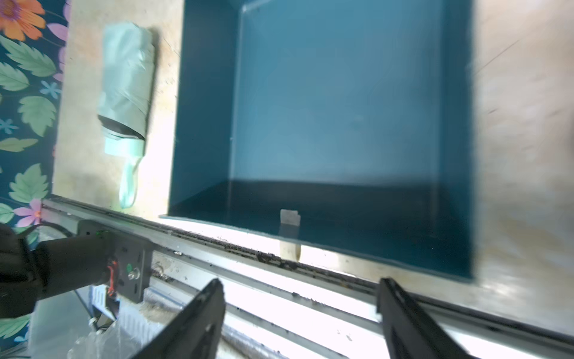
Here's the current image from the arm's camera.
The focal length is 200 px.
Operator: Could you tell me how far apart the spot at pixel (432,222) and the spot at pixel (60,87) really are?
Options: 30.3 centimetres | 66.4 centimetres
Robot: 66.4 centimetres
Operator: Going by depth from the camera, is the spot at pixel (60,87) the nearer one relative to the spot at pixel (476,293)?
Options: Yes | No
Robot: No
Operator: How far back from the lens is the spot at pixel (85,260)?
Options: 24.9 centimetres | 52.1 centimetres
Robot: 24.9 centimetres
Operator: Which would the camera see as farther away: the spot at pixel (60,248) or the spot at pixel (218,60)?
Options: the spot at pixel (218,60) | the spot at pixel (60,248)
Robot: the spot at pixel (60,248)
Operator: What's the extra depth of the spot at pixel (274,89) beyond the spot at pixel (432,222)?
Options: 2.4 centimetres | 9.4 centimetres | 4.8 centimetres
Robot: 4.8 centimetres
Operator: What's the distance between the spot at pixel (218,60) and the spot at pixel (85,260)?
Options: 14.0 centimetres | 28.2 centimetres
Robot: 28.2 centimetres
